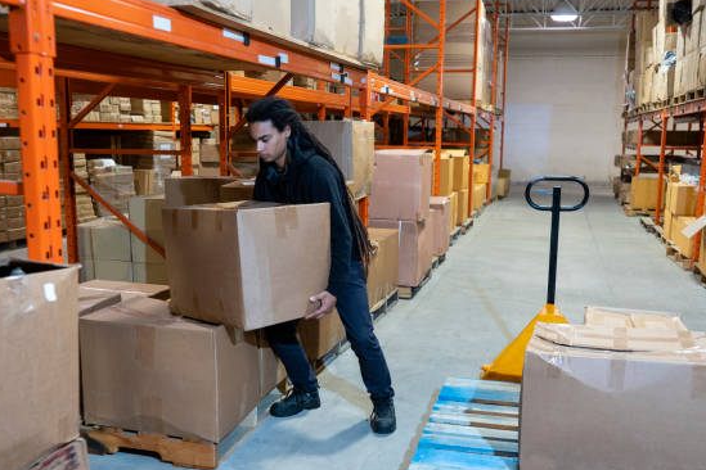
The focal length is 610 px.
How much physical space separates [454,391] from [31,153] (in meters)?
2.24

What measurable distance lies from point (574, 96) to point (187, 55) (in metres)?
20.3

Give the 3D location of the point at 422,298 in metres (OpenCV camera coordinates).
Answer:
(0.69, 0.63, 6.07)

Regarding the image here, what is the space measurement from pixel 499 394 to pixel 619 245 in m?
6.90

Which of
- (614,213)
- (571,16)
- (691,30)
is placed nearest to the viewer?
(691,30)

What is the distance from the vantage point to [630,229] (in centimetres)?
1087

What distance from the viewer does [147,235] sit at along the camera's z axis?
14.4 feet

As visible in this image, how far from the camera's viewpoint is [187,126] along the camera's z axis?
16.4 ft

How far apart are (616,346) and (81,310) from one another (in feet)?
7.97

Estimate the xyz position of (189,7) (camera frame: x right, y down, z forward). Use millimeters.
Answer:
(-693, -969, 2616)

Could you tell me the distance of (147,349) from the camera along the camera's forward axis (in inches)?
112

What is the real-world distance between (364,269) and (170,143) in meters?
6.94

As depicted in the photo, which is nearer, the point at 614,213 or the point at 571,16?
the point at 614,213

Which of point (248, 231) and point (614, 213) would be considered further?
point (614, 213)

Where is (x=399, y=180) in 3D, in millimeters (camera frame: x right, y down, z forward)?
(442, -522, 5841)

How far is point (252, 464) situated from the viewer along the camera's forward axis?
2.97 m

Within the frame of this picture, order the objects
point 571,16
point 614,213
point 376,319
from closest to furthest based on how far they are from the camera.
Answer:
point 376,319 < point 614,213 < point 571,16

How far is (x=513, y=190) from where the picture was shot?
19052 millimetres

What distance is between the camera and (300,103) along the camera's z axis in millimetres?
8035

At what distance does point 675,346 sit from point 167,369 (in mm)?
2142

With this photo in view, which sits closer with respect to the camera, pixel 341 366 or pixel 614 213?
pixel 341 366

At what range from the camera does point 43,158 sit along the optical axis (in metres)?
2.01

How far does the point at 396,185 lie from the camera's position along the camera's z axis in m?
5.84
